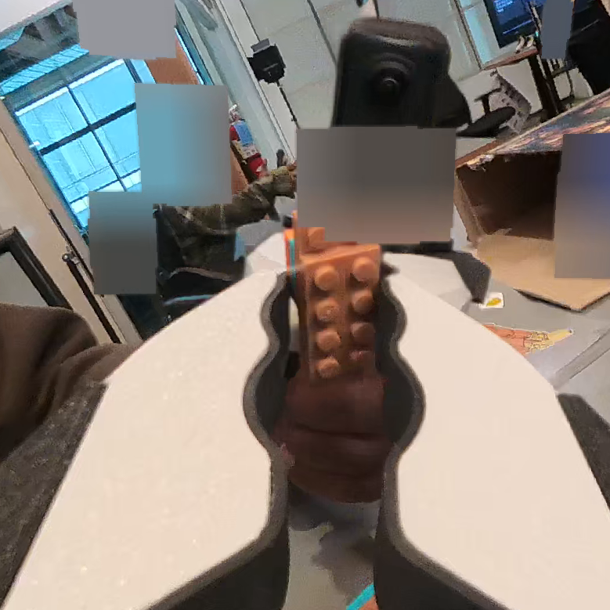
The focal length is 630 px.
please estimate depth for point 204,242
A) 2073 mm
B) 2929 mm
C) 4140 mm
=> A) 2073 mm
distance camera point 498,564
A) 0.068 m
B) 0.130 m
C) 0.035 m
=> A) 0.068 m
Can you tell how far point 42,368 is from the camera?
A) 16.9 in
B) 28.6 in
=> A) 16.9 in
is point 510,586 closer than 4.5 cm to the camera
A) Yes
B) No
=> B) No
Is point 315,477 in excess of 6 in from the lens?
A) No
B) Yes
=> B) Yes
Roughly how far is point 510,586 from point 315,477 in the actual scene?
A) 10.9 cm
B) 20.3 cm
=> B) 20.3 cm
